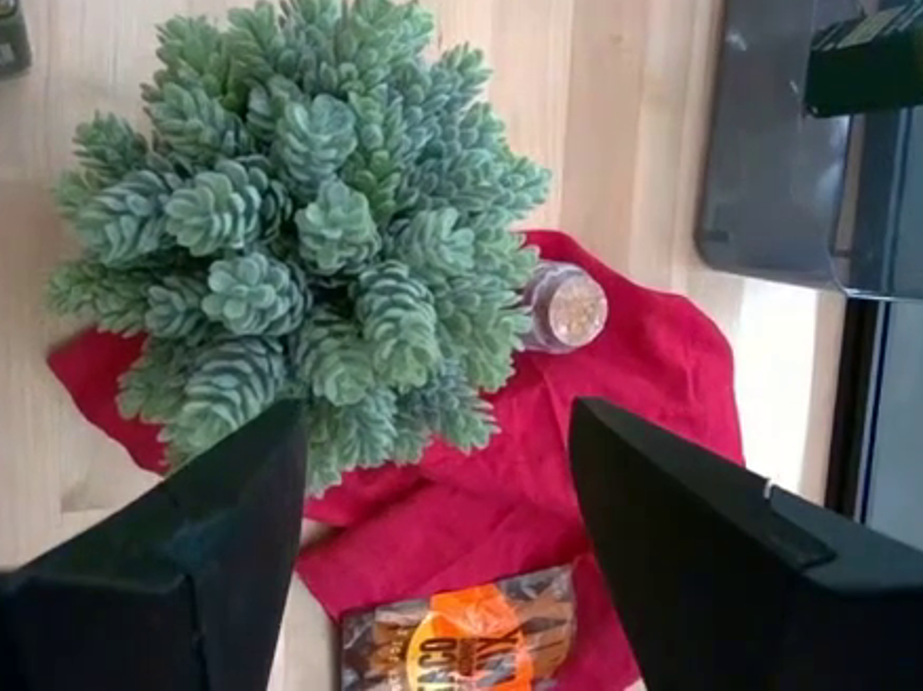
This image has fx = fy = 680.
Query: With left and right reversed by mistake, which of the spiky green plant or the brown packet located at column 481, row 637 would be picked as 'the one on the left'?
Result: The brown packet.
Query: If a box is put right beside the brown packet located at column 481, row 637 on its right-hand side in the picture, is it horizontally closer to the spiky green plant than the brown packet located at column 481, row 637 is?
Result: No.
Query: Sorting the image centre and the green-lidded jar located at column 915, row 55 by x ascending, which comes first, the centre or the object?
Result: The centre.
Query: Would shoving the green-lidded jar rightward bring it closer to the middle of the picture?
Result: No.
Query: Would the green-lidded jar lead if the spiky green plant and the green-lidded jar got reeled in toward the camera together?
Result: No.
